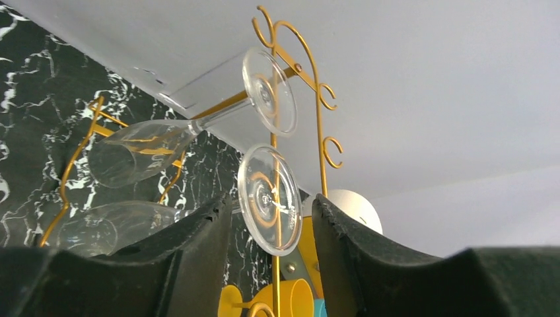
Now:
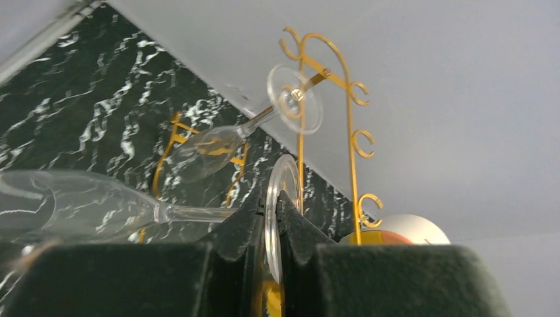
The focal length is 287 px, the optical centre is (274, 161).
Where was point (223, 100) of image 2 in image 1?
[131, 86]
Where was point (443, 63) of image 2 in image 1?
[384, 49]
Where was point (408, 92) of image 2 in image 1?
[347, 76]
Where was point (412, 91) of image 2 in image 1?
[351, 76]
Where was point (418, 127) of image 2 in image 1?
[352, 109]
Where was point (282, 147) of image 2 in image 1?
[210, 134]
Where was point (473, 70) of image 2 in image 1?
[410, 57]
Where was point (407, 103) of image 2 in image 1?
[344, 87]
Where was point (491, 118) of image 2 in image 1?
[417, 100]
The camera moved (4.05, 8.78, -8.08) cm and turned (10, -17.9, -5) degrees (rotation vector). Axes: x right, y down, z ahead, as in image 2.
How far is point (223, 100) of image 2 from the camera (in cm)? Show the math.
Same point in image 1: (131, 86)
Lens distortion: small
Without the rotation = (131, 86) rotated by (-10, 17.9, 5) degrees = (237, 135)
Disparity in y = 135 - 100 = 35 px
Pixels from centre = 135 - 161 = -26 px
Depth = (focal length * move down - pixels from centre * move ahead) / disparity = (287 * 8.78 - (-26) * (-8.08)) / 35 = (2519.86 - 210.08) / 35 = 2309.78 / 35 = 66.0 cm
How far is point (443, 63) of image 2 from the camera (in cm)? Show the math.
Same point in image 1: (384, 49)
Lens distortion: small
Without the rotation = (384, 49) rotated by (-10, 17.9, 5) degrees = (504, 103)
Disparity in x = 504 - 443 = 61 px
Pixels from centre = 504 - 274 = 230 px
Depth = (focal length * move right - pixels from centre * move ahead) / disparity = (287 * 4.05 - 230 * (-8.08)) / 61 = (1162.35 - (-1858.4)) / 61 = 3020.75 / 61 = 49.5 cm
